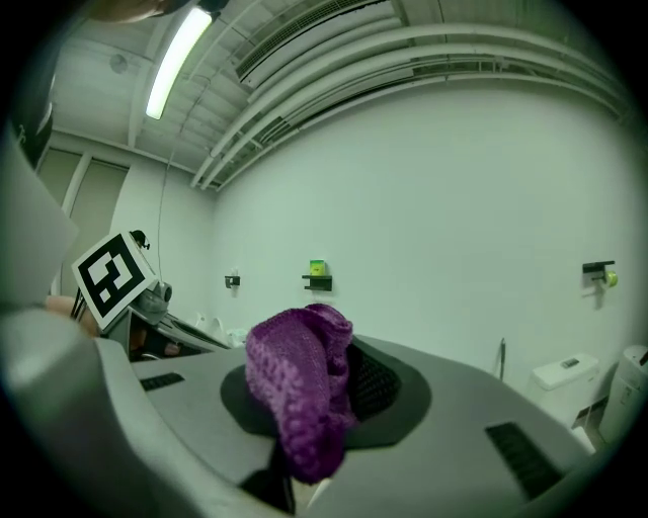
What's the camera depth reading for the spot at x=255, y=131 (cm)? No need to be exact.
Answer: Depth: 120 centimeters.
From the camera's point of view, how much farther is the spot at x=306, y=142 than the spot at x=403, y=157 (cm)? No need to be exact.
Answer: It's 45 centimeters farther away.
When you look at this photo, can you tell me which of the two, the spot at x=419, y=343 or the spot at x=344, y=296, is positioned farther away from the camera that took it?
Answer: I think the spot at x=344, y=296.
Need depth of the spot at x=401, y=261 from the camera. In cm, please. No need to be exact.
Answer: Its depth is about 77 centimeters.
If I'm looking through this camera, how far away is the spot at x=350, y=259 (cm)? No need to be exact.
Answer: Its depth is about 92 centimeters.
